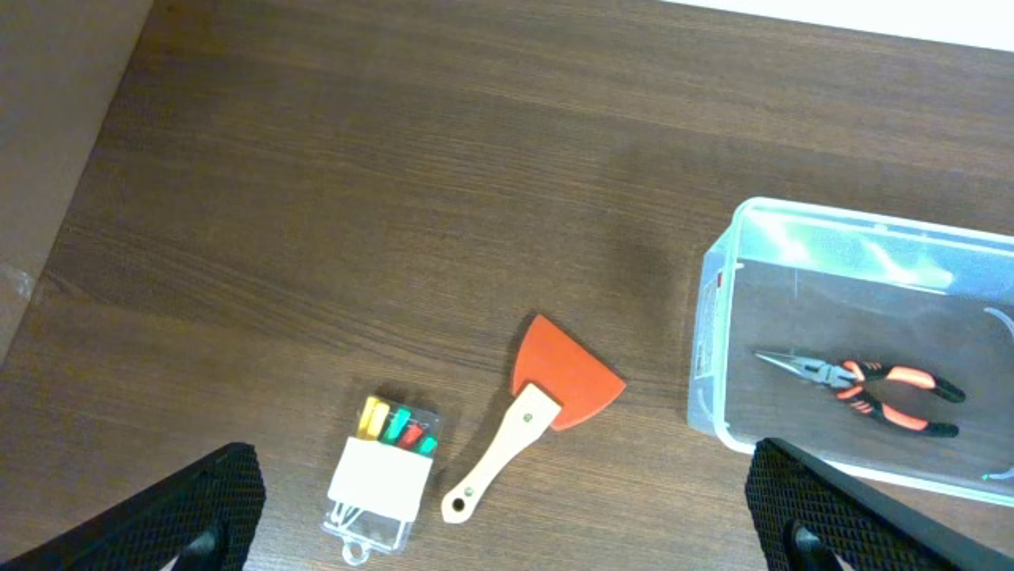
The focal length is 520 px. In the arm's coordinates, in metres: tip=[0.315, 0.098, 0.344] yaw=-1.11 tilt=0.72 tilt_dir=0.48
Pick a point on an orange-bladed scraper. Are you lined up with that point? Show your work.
Orange-bladed scraper: at (564, 386)
Going straight down, the gripper lands at: (513, 434)
Offset right in the image ≈ 0.043 m
Offset up in the image ≈ 0.040 m
Image right, in the arm's axes = (cos(yaw), sin(yaw)) = (cos(-1.11), sin(-1.11)) = (0.445, -0.896)
Image up, in the arm's axes = (-sin(yaw), cos(yaw)) = (0.896, 0.445)
Move = offset right × image right + offset up × image up = 0.043 × (0.445, -0.896) + 0.040 × (0.896, 0.445) = (0.055, -0.021) m
Target = tip + move = (0.315, 0.098) + (0.055, -0.021) = (0.370, 0.077) m
Distance to move = √(0.055² + (-0.021)²) = 0.059 m
Lined up (within 0.02 m)? 0.059 ≥ 0.02, so no
